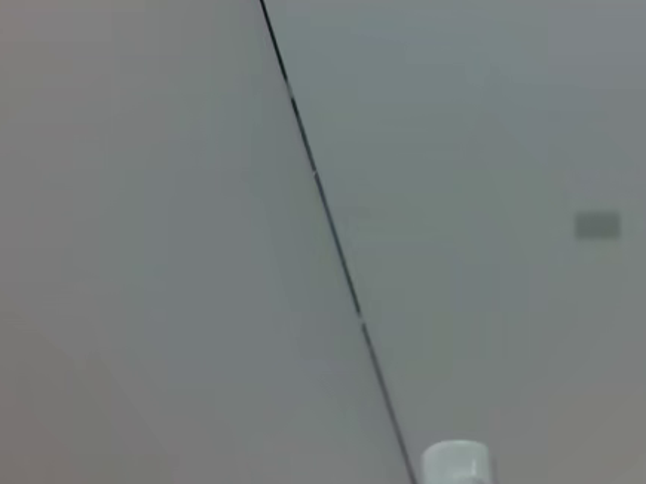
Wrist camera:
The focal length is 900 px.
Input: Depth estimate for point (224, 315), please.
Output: About 59.3 centimetres.
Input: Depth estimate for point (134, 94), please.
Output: About 57.6 centimetres.
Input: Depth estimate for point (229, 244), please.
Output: About 61.8 centimetres.
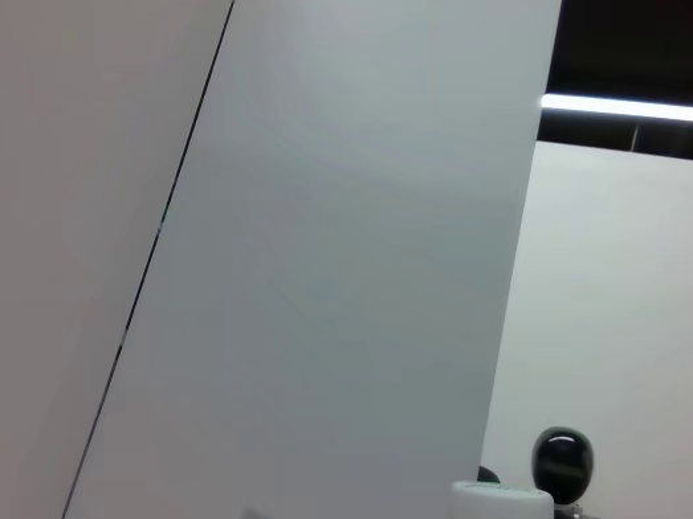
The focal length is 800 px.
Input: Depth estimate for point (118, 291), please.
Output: About 85.6 centimetres.
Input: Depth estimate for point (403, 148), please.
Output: About 92.7 centimetres.
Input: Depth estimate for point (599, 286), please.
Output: About 302.7 centimetres.
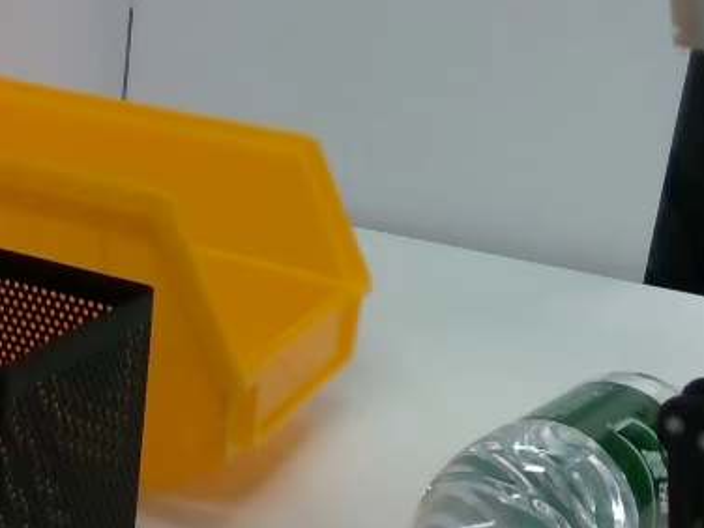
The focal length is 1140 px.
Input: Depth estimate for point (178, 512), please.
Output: About 41.7 centimetres.
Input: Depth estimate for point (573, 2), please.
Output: About 76.8 centimetres.
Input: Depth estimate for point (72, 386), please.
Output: About 28.2 centimetres.
